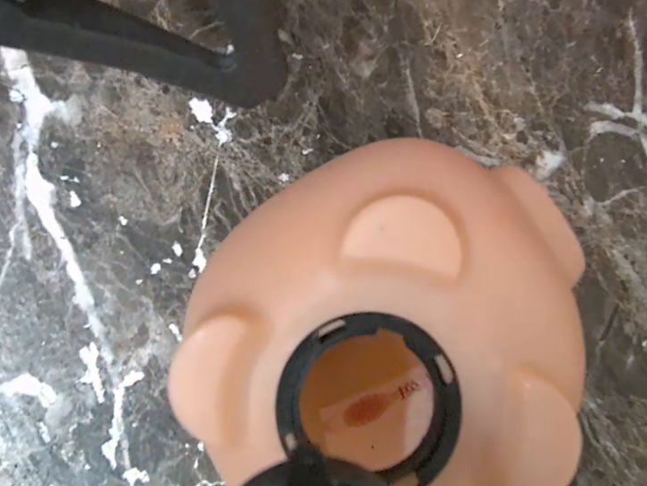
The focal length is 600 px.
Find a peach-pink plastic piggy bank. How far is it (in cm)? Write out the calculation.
Pixel: (382, 325)
Endpoints: (201, 276), (581, 390)
Apparent size = √((581 − 201)² + (390 − 276)²) = 397 px
True size ≈ 10.0 cm
Depth = focal length × true size ÷ apparent size = 600 × 10.0 ÷ 397 = 15.1 cm
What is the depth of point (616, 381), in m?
0.255
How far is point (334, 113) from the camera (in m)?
0.246
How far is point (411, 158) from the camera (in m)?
0.161
